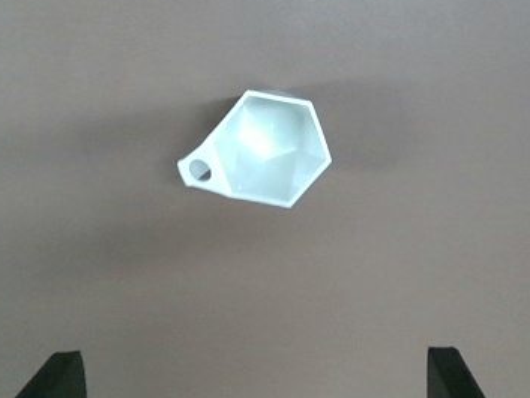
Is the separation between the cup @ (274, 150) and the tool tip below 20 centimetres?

no

